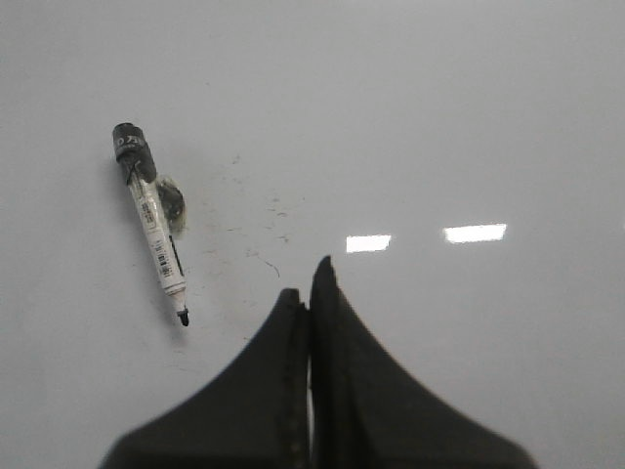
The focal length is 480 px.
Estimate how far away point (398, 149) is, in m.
0.341
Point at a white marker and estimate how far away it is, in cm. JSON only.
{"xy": [133, 155], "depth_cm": 31.0}
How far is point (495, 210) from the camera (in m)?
0.333
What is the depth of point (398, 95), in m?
0.345
